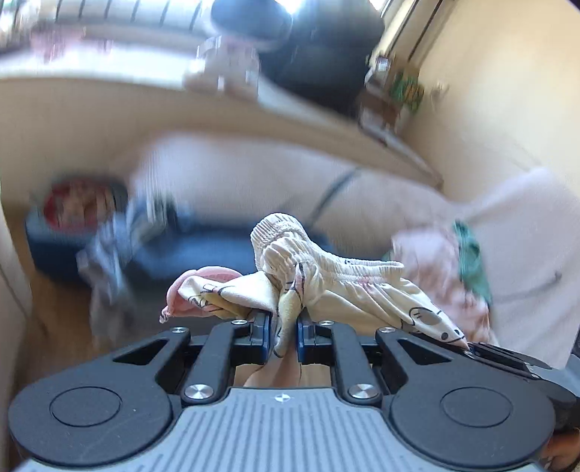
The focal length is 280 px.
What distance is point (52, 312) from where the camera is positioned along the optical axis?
515 mm

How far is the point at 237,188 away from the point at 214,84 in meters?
0.336

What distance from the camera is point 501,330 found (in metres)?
0.401

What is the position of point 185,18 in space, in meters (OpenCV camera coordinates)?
(-0.391, -0.839, 0.778)

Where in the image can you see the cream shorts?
(349, 290)

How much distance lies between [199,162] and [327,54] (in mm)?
664

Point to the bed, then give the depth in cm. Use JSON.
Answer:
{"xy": [252, 174], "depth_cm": 49.4}

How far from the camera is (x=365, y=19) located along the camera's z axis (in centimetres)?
74.8

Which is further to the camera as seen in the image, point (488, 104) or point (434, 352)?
point (488, 104)

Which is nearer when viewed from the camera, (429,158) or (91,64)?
(91,64)

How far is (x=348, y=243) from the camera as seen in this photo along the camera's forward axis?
51.9cm

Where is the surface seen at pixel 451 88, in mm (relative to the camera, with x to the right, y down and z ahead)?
(711, -647, 951)

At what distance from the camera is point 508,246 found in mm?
472

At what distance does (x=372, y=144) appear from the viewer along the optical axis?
2.812ft

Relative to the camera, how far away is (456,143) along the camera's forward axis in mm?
933

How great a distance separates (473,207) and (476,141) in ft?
1.506

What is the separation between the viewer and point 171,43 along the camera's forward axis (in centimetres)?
81.5

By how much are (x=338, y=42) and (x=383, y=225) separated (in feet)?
2.238

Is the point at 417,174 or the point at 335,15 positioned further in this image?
the point at 417,174
